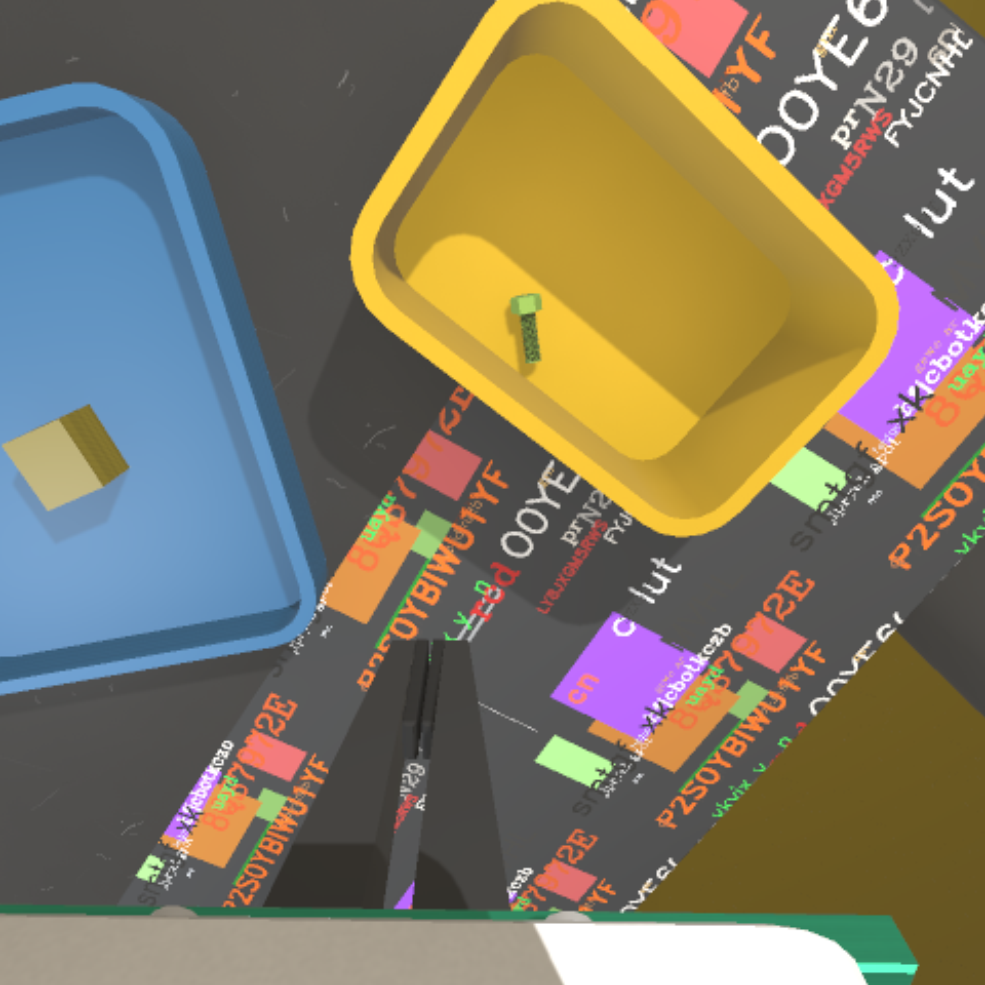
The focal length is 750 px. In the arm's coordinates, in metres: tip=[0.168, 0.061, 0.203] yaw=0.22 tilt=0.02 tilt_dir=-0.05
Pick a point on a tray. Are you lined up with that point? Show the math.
Tray: at (56, 329)
Going straight down, the gripper lands at: (452, 419)
Offset right in the picture ≈ -0.141 m
Offset up in the picture ≈ 0.033 m
Picture right, in the arm's axes = (cos(yaw), sin(yaw)) = (cos(0.22), sin(0.22)) = (0.976, 0.218)
Picture up, in the arm's axes = (-sin(yaw), cos(yaw)) = (-0.218, 0.976)
Move = offset right · picture right + offset up · picture up = -0.141 · (0.976, 0.218) + 0.033 · (-0.218, 0.976) = (-0.145, 0.001) m
New position = tip + move = (0.168, 0.061) + (-0.145, 0.001) = (0.023, 0.062) m
Length of the move = √((-0.145)² + 0.001²) = 0.145 m
Lined up (within 0.02 m)? 0.145 ≥ 0.02, so no
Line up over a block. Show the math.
Block: at (66, 458)
Going straight down, the gripper lands at: (452, 419)
Offset right in the picture ≈ -0.136 m
Offset up in the picture ≈ -0.008 m
Picture right, in the arm's axes = (cos(yaw), sin(yaw)) = (cos(0.22), sin(0.22)) = (0.976, 0.218)
Picture up, in the arm's axes = (-sin(yaw), cos(yaw)) = (-0.218, 0.976)
Move = offset right · picture right + offset up · picture up = -0.136 · (0.976, 0.218) + (-0.008) · (-0.218, 0.976) = (-0.131, -0.037) m
New position = tip + move = (0.168, 0.061) + (-0.131, -0.037) = (0.037, 0.024) m
Length of the move = √((-0.131)² + (-0.037)²) = 0.136 m
Lined up to begin with (within 0.02 m)? 0.136 ≥ 0.02, so no
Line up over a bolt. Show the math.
Bolt: at (528, 323)
Going straight down, the gripper lands at: (452, 419)
Offset right in the picture ≈ 0.027 m
Offset up in the picture ≈ 0.036 m
Picture right, in the arm's axes = (cos(yaw), sin(yaw)) = (cos(0.22), sin(0.22)) = (0.976, 0.218)
Picture up, in the arm's axes = (-sin(yaw), cos(yaw)) = (-0.218, 0.976)
Move = offset right · picture right + offset up · picture up = 0.027 · (0.976, 0.218) + 0.036 · (-0.218, 0.976) = (0.019, 0.041) m
New position = tip + move = (0.168, 0.061) + (0.019, 0.041) = (0.187, 0.102) m
Length of the move = √(0.019² + 0.041²) = 0.045 m
Lined up to begin with (within 0.02 m)? 0.045 ≥ 0.02, so no
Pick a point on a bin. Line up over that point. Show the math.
Bin: at (624, 263)
Going straight down, the gripper lands at: (452, 419)
Offset right in the picture ≈ 0.060 m
Offset up in the picture ≈ 0.055 m
Picture right, in the arm's axes = (cos(yaw), sin(yaw)) = (cos(0.22), sin(0.22)) = (0.976, 0.218)
Picture up, in the arm's axes = (-sin(yaw), cos(yaw)) = (-0.218, 0.976)
Move = offset right · picture right + offset up · picture up = 0.060 · (0.976, 0.218) + 0.055 · (-0.218, 0.976) = (0.047, 0.067) m
New position = tip + move = (0.168, 0.061) + (0.047, 0.067) = (0.215, 0.128) m
Length of the move = √(0.047² + 0.067²) = 0.082 m
Lined up to begin with (within 0.02 m)? 0.082 ≥ 0.02, so no
